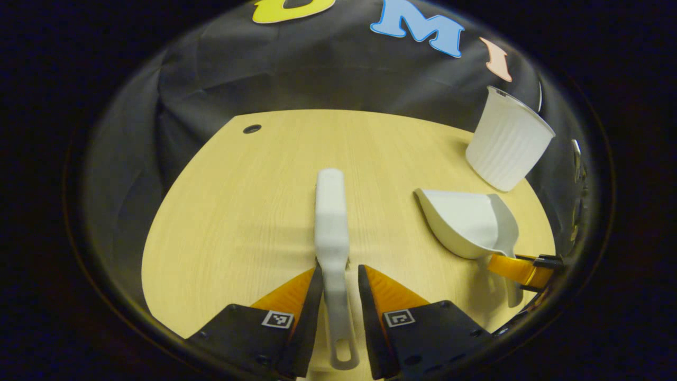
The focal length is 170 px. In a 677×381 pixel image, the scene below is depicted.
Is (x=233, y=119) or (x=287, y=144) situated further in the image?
(x=233, y=119)

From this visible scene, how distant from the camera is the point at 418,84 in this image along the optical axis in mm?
420

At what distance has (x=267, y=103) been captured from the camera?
0.455 m

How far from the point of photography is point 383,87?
1.441 feet

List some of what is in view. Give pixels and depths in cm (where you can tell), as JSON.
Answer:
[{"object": "broom", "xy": [331, 211]}, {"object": "desk", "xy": [237, 211], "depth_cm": 23.8}]

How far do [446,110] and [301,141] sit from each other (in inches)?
22.98

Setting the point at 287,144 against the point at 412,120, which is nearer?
the point at 287,144

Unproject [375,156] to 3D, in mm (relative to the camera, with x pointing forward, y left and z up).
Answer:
(343, -78, 86)

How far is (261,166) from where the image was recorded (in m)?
0.312

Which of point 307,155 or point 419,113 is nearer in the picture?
point 307,155

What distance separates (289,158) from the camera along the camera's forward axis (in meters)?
0.330

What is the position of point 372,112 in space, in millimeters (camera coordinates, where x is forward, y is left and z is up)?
(515, -119, 312)

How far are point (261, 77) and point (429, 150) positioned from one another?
56.1 cm

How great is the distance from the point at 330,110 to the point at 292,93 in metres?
0.143

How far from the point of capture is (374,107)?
504 millimetres

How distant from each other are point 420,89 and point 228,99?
0.676 meters

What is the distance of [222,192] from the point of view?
263 millimetres

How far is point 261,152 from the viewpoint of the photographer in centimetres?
34.5
